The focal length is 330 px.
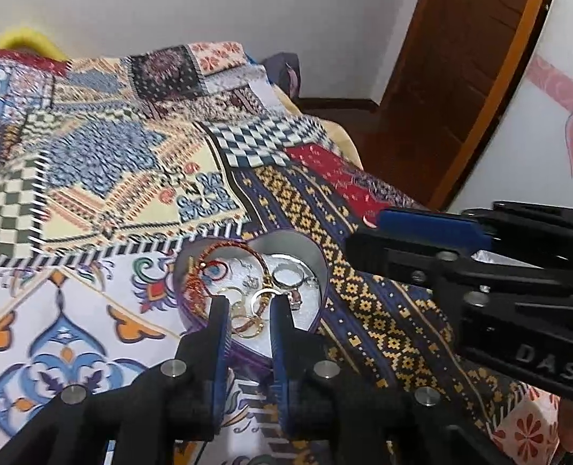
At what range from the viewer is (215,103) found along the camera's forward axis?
59.5 cm

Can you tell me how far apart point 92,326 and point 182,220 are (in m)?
0.117

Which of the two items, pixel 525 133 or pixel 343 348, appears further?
pixel 525 133

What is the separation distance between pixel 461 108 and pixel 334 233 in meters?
1.733

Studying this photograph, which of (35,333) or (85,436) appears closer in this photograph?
(85,436)

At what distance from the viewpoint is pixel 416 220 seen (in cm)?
14.9

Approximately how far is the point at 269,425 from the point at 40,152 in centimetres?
30.4

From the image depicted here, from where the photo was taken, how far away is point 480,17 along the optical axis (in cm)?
127.6

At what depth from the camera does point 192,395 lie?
71 millimetres

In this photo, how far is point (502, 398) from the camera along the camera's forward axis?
0.190 m

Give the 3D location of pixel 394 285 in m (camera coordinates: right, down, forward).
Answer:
(0.086, 0.042, 0.251)

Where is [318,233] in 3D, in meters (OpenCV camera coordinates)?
(0.027, 0.001, 0.280)

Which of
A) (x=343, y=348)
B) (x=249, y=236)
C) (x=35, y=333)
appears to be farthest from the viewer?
(x=249, y=236)

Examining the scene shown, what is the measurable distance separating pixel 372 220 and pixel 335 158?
0.422 feet

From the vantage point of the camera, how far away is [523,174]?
0.900m

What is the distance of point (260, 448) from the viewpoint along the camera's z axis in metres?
0.155

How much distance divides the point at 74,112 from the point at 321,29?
5.036 ft

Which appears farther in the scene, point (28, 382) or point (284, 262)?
point (284, 262)

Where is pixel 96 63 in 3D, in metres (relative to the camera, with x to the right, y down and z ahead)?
(-0.406, -0.370, 0.561)

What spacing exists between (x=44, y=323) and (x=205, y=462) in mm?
126

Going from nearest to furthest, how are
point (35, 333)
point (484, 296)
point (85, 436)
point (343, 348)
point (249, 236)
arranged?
point (85, 436) → point (484, 296) → point (35, 333) → point (343, 348) → point (249, 236)

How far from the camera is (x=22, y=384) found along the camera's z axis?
11.9 centimetres

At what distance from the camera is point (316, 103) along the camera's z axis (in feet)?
6.355
